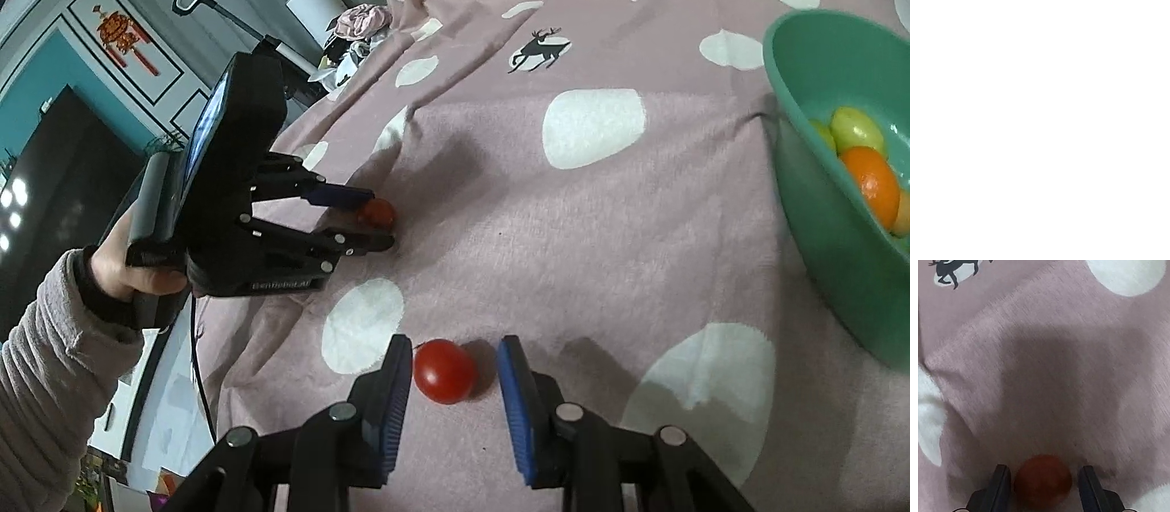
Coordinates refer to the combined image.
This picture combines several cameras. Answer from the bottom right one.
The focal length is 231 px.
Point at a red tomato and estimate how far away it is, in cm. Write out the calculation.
Pixel: (1042, 480)
Edge pixels: (1014, 492), (1070, 471)
Apparent span = √((1070 - 1014)² + (492 - 471)²) = 60 px
Real span ≈ 3.0 cm
Depth = focal length × real span / apparent span = 231 × 3.0 / 60 = 11.6 cm
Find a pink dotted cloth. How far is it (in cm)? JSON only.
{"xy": [1084, 325], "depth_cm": 14.1}
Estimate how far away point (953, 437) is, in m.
0.120
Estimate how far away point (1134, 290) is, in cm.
13.8
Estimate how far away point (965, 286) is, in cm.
18.8
